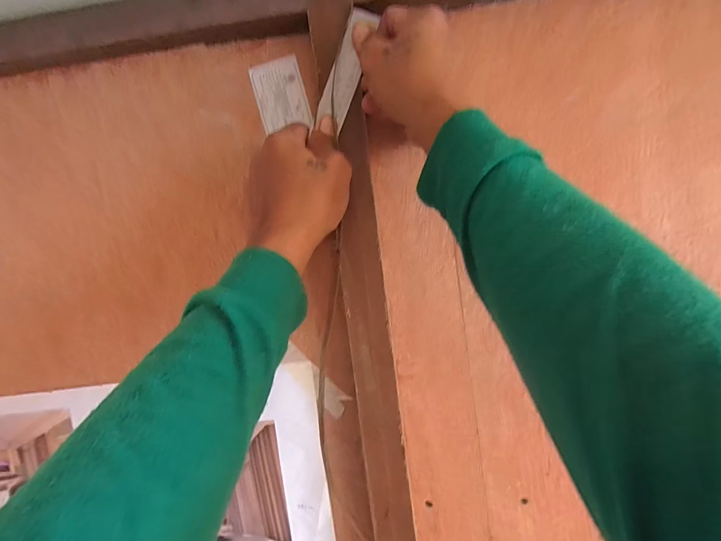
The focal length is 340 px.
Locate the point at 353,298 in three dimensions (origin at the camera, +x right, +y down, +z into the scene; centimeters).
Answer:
(-0.7, 2.7, 33.2)

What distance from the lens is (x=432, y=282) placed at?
0.349 m

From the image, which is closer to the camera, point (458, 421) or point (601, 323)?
point (601, 323)

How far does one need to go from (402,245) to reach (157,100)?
0.296 meters

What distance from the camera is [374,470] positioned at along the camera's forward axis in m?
0.342

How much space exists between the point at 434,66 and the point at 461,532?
442mm

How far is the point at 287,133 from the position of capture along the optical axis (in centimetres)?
28.8

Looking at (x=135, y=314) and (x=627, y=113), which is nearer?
(x=627, y=113)

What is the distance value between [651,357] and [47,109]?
21.26 inches

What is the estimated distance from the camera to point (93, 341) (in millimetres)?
380

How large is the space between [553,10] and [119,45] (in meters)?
0.413

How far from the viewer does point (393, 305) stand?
0.351 m

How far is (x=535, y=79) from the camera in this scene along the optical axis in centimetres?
32.8

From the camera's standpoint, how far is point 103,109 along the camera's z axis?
0.359 m

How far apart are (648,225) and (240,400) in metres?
0.387

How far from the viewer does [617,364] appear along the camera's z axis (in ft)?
0.437

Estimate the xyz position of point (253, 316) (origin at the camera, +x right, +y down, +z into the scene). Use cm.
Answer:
(-6.3, 2.7, 20.2)

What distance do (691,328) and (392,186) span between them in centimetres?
26.0

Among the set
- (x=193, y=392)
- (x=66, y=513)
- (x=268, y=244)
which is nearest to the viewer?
(x=66, y=513)

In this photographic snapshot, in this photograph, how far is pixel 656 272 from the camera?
13.8 cm

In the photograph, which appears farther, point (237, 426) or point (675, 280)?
point (237, 426)

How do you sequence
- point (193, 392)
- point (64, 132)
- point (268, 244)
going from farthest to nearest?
point (64, 132), point (268, 244), point (193, 392)

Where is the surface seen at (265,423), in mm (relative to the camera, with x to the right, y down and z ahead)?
(-101, 163, 364)
